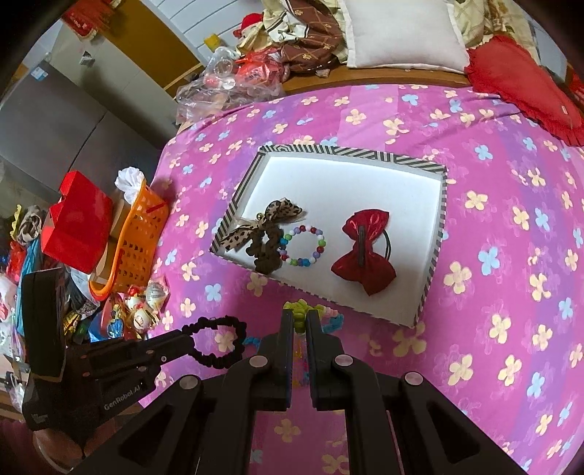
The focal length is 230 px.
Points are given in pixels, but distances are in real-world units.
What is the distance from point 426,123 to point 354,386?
449mm

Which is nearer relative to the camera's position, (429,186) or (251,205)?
(429,186)

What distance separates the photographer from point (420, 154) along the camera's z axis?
0.301 metres

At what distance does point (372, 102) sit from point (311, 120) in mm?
140

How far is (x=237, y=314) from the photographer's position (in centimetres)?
34.8

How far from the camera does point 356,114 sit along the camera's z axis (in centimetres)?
37.9

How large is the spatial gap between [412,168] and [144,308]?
0.580m

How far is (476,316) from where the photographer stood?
0.209 meters

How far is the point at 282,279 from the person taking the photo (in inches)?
13.02

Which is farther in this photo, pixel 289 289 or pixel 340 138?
pixel 340 138

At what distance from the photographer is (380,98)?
0.368m

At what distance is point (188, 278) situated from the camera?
0.412 metres

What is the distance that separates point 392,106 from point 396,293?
0.371 meters

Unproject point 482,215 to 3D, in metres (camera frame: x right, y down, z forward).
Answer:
(0.274, -0.063, 0.237)

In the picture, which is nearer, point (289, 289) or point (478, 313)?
point (478, 313)

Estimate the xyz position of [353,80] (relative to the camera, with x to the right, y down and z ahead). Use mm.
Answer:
(175, -524, 493)

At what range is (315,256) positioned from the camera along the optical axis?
1.040 feet
